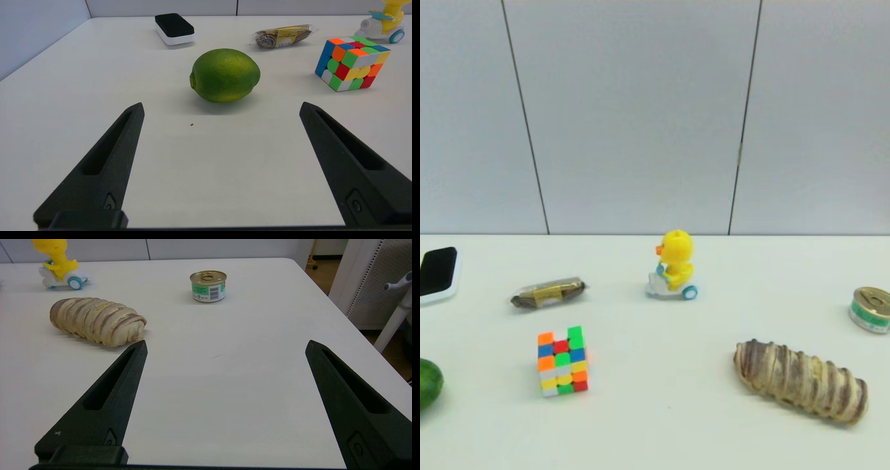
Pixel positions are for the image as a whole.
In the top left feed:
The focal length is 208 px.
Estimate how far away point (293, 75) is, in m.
0.333
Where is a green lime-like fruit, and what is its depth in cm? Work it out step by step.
Position in the image: (225, 75)
Edges: (189, 75), (260, 75)
Size in the image = 260 - 189 = 71 px
Actual size ≈ 8.6 cm
Distance = focal length * actual size / size in the image = 208 * 8.6 / 71 = 25.2 cm
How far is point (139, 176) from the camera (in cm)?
19.5
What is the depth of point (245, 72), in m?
0.242
